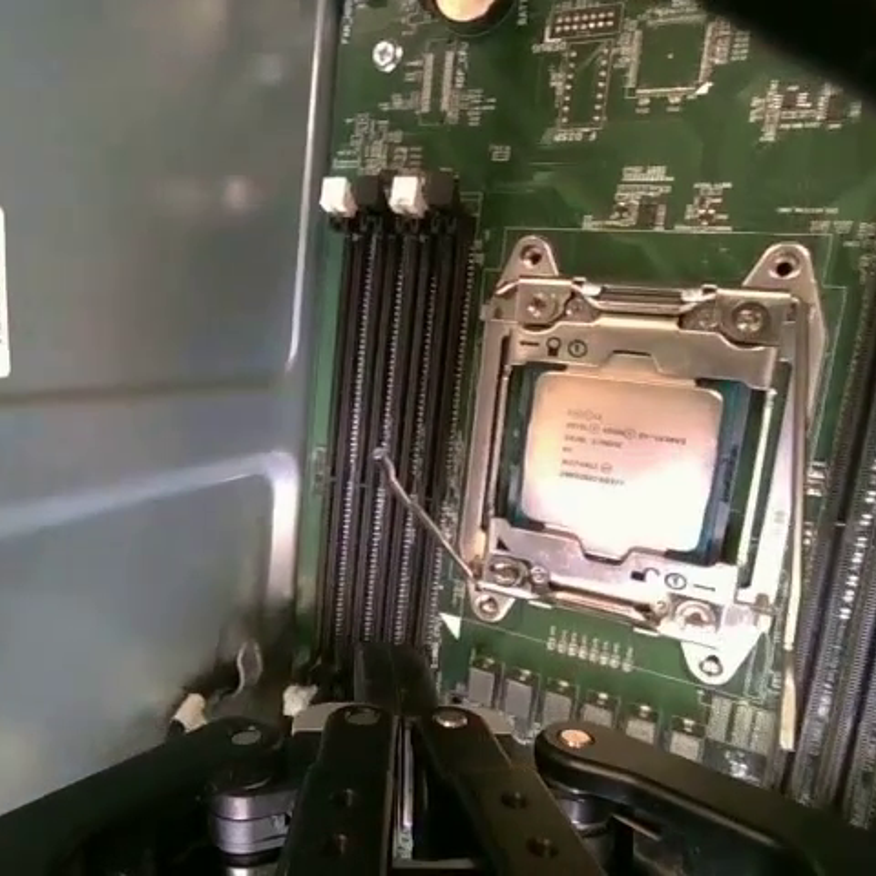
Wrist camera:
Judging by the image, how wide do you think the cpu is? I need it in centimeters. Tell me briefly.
4.3 cm wide.
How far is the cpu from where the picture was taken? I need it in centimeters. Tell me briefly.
Roughly 16.9 cm from the viewpoint.
